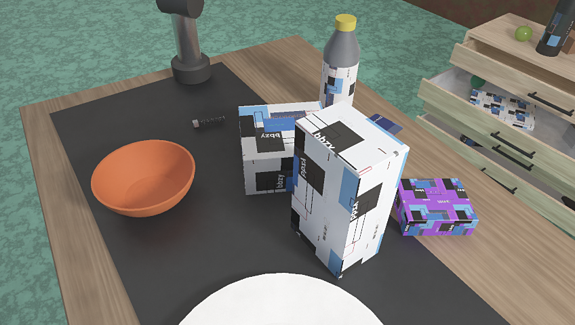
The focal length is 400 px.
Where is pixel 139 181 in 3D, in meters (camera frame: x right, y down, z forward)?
(-0.199, 0.025, 0.543)

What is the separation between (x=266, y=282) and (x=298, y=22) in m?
2.56

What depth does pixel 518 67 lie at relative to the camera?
61.83 inches

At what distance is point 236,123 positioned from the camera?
64.6 cm

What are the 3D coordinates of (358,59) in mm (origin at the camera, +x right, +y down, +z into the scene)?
(106, -155, 606)

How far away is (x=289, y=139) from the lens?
1.709 ft

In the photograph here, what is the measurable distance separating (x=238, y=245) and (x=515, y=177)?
50.65 inches

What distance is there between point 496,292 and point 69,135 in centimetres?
61.4

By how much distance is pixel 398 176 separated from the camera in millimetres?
382

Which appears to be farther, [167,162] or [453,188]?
[167,162]

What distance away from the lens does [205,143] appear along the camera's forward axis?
0.61 m

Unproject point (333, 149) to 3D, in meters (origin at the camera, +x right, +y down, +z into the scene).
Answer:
(0.040, -0.011, 0.355)

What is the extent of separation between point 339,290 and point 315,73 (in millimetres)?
460

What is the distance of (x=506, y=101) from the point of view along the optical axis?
5.047 feet

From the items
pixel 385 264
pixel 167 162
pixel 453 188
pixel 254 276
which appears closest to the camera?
pixel 254 276

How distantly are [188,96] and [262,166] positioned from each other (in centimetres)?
26.8

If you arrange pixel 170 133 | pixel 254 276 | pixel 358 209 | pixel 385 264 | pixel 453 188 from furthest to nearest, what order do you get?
pixel 170 133
pixel 453 188
pixel 385 264
pixel 254 276
pixel 358 209

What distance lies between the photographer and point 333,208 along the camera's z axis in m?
0.39

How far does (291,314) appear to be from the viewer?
0.41 m

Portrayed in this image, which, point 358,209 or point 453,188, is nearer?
point 358,209

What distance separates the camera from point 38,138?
2.012ft

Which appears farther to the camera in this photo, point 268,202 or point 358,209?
point 268,202

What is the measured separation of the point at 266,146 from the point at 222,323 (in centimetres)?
21.5
